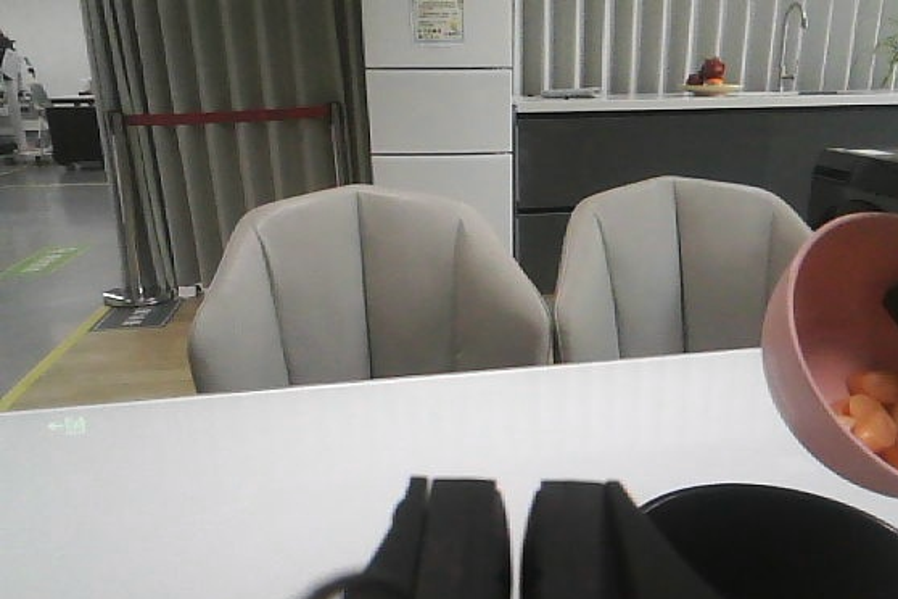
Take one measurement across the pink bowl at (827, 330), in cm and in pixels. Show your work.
Real size ≈ 13.2 cm
Edge pixels: (895, 214), (895, 496)
Size in pixels = 496 - 214 = 282 px
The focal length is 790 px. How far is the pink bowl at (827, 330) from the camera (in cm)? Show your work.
Distance = focal length × real size / size in pixels = 790 × 13.2 / 282 = 37.0 cm
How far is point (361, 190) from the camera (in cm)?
112.1
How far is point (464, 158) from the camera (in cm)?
272.2
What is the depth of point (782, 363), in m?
0.335
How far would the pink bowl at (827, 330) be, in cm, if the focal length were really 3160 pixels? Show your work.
Distance = focal length × real size / size in pixels = 3160 × 13.2 / 282 = 147.9 cm
